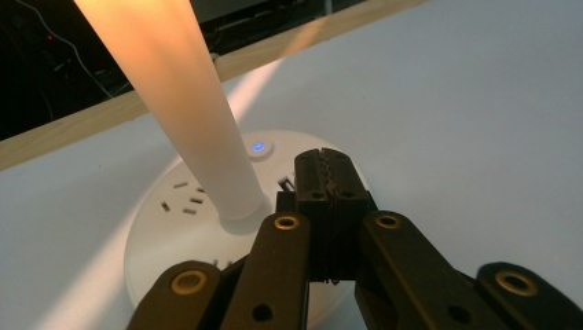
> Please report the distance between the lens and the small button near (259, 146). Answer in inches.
The small button near (259, 146) sits about 6.5 in away.
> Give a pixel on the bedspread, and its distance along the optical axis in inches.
I can't spot any bedspread.
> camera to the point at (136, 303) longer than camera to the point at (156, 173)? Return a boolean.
false
